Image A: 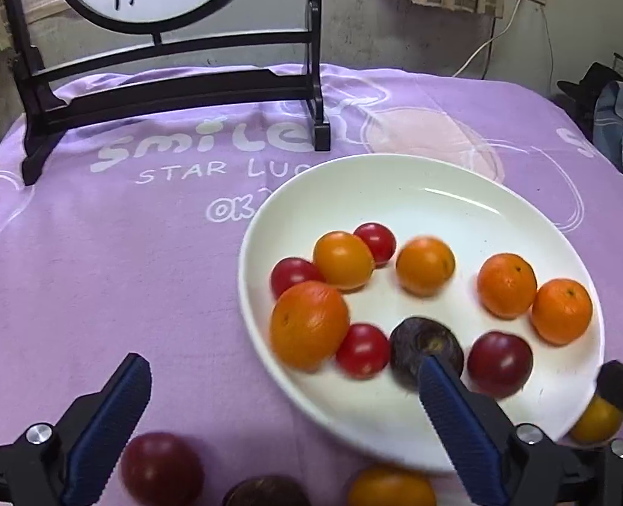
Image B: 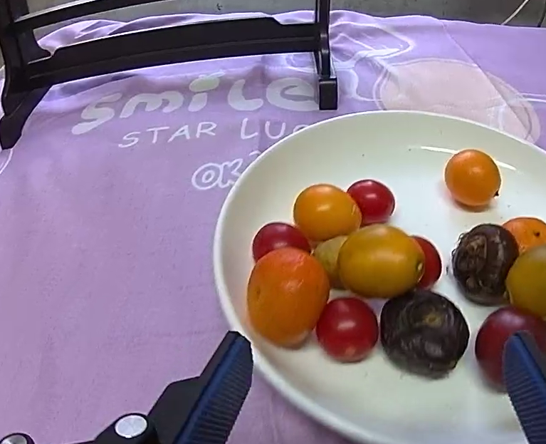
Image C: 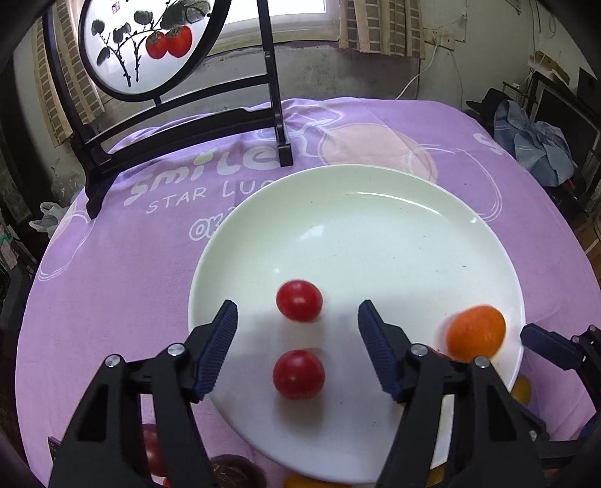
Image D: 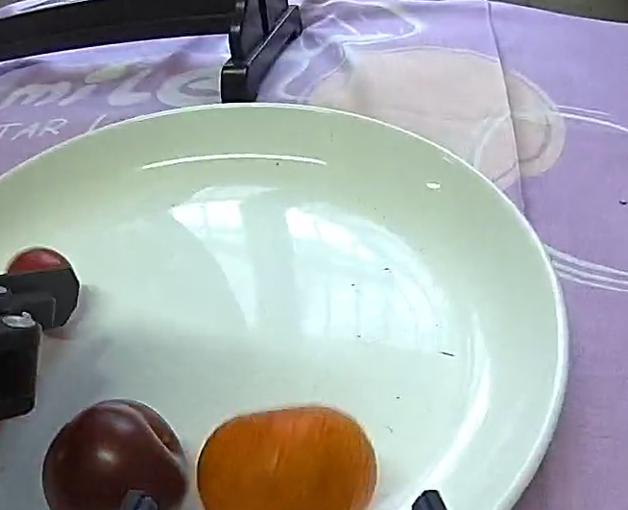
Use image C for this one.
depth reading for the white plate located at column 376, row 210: 20.8cm
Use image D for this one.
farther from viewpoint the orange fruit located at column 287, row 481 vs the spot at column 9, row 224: The spot at column 9, row 224
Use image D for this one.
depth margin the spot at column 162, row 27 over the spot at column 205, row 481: 27.7cm
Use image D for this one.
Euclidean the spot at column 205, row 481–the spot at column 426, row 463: 6.4cm
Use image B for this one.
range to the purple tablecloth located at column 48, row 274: 26.9cm
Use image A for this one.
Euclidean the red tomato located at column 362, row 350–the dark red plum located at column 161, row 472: 11.4cm
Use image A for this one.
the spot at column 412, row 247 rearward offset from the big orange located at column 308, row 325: 5.5cm
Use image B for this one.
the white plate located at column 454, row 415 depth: 17.7cm
